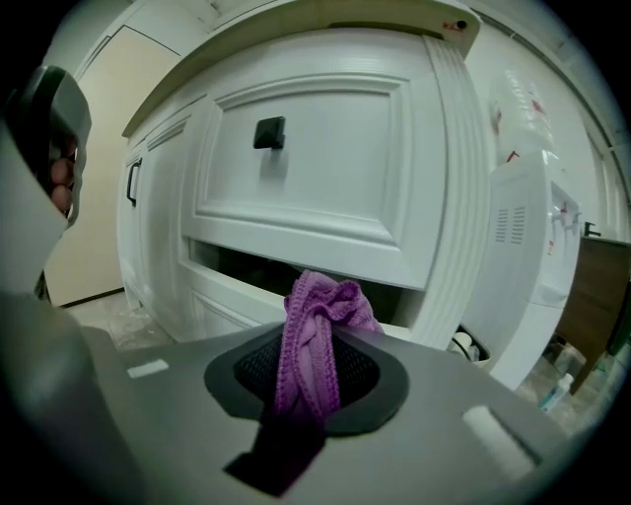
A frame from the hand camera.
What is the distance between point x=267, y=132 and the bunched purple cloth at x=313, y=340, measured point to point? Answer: About 16.7 cm
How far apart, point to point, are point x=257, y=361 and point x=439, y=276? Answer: About 14.2 cm
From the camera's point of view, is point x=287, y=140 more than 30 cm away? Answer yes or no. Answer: No
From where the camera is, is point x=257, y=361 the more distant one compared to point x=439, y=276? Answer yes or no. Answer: No
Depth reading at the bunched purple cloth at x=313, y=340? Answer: About 8.4 cm
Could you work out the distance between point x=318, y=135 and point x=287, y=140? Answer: About 3.1 cm
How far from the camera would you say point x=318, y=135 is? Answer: About 11.6 cm
